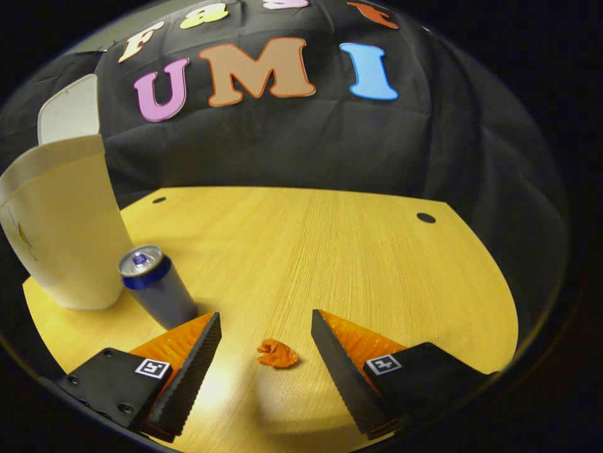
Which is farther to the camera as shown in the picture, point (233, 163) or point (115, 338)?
point (233, 163)

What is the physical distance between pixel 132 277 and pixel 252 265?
0.205 m

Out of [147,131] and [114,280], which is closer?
[114,280]

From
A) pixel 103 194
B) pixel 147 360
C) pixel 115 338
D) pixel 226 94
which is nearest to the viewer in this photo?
pixel 147 360

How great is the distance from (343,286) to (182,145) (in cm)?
75.9

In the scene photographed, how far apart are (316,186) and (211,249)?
46.9cm

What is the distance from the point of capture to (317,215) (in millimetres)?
501

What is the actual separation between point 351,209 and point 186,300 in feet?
1.526

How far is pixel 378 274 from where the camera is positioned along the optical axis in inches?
12.59

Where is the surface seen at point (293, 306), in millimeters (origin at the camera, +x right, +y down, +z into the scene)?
(-7, 116, 252)

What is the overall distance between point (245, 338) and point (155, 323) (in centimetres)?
12.7

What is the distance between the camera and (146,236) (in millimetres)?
387

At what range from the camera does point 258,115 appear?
58.7 cm

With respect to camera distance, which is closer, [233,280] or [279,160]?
[233,280]

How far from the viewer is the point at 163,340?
0.086 meters

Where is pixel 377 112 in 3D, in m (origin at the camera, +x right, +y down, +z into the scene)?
(0.275, -0.432, 0.563)

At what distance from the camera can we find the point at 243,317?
0.227 meters

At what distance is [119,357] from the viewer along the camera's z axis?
1.90 inches

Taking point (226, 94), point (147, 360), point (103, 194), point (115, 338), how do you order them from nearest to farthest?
point (147, 360) → point (115, 338) → point (103, 194) → point (226, 94)

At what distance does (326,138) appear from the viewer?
24.59 inches

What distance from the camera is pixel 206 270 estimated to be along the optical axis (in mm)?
302

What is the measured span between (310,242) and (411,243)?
0.751ft

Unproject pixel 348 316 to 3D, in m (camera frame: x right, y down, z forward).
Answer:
(0.066, 0.128, 0.242)
